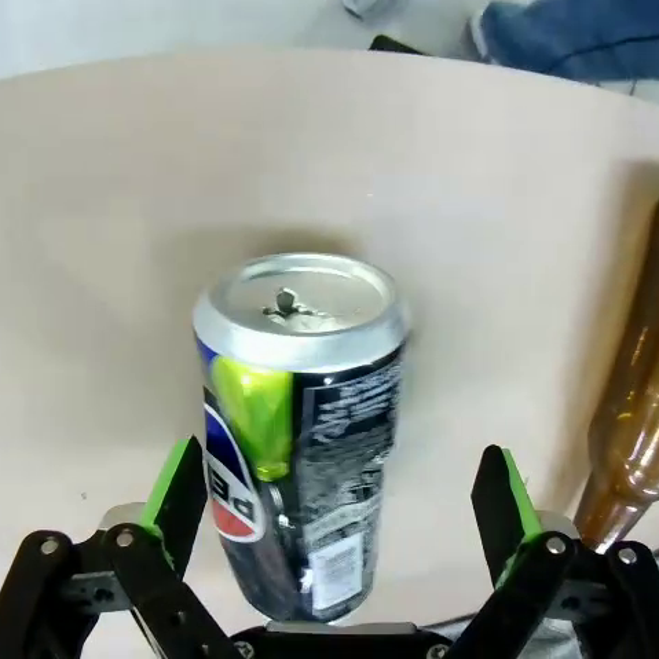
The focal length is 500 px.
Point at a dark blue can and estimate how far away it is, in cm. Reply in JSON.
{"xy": [307, 413], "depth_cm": 10.7}
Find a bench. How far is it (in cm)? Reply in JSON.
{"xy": [33, 246], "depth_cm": 12.4}
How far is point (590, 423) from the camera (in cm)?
19.3
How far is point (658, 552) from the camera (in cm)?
31.3
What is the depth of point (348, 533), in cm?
12.9
